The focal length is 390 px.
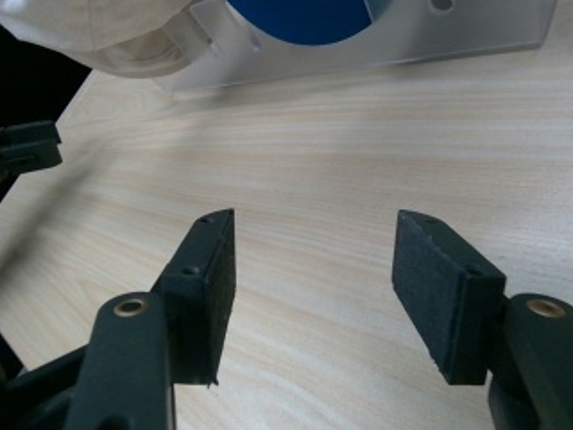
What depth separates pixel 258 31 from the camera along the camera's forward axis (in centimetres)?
23.2

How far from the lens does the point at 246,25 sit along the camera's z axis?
0.761 ft

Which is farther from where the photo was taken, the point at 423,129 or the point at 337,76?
the point at 337,76

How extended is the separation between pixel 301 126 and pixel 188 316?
17.8cm

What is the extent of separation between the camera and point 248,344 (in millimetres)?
179

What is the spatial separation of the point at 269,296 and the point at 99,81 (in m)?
0.459

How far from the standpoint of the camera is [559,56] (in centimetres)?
16.1

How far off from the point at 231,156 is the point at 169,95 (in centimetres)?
14.8

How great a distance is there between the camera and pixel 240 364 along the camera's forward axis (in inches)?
6.92

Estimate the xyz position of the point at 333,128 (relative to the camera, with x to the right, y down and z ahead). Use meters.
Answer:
(0.026, -0.048, 0.217)

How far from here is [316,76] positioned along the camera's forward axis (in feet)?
0.815

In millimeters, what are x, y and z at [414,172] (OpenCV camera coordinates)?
(57, -19, 173)

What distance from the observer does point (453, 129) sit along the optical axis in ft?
0.567

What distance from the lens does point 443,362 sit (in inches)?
3.08

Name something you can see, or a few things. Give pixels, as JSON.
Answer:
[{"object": "blue cap", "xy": [305, 17]}]

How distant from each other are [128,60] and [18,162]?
0.141 m

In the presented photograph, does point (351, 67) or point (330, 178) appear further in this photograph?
point (351, 67)
